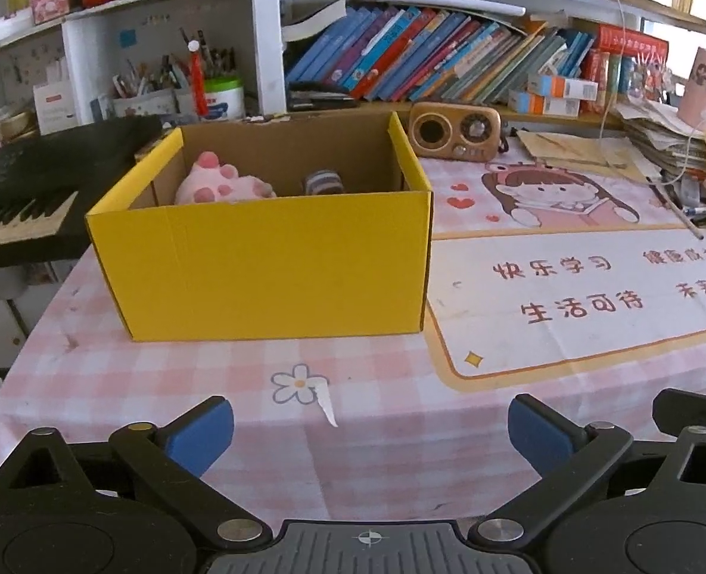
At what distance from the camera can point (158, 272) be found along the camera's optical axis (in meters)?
0.296

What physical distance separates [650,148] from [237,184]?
2.435 feet

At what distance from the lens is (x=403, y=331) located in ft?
1.114

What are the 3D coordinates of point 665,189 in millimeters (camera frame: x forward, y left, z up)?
(590, -514, 163)

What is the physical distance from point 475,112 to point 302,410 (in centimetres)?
51.3

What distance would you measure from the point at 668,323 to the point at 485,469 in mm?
219

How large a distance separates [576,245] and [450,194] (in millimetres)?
177

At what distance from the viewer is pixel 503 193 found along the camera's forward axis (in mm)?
554

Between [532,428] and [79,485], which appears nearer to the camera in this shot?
[79,485]

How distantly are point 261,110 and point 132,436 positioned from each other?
74.3 centimetres

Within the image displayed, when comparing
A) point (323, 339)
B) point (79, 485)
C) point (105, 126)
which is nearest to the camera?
point (79, 485)

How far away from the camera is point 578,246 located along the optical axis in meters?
0.447

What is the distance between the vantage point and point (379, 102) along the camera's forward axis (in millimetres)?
810

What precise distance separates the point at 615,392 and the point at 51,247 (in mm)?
657

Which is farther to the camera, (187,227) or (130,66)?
(130,66)

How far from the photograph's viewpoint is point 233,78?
0.783m

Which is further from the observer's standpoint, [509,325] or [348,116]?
[348,116]

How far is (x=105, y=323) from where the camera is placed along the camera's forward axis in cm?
35.6

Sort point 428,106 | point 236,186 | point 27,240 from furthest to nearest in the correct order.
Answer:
point 428,106 > point 27,240 > point 236,186

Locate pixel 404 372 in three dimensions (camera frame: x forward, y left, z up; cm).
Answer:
(31.1, -3.7, -6.1)

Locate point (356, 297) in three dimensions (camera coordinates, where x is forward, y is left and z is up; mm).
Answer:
(317, -3, -8)

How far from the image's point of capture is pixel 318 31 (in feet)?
2.258

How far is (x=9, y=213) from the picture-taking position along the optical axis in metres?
0.547
